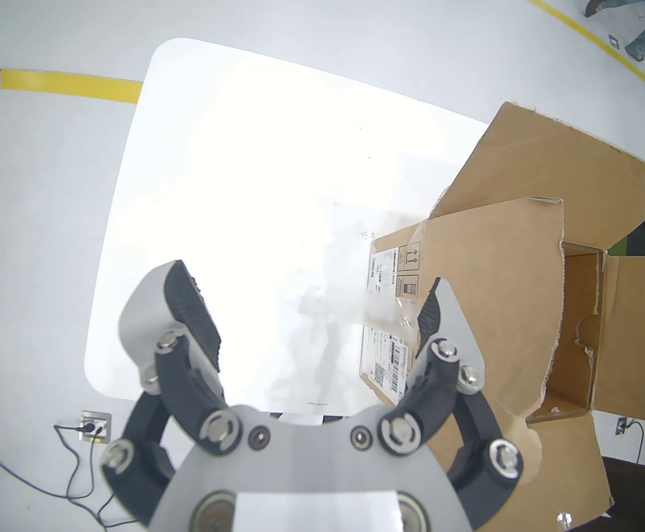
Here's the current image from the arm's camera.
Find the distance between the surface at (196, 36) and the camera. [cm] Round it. about 39 centimetres
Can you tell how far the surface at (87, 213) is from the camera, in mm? about 352 millimetres
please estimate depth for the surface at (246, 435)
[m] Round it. about 0.06 metres
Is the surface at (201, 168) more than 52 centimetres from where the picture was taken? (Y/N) N
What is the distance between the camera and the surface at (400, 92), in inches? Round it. about 18 inches
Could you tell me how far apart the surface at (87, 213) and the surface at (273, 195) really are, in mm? about 287 millimetres
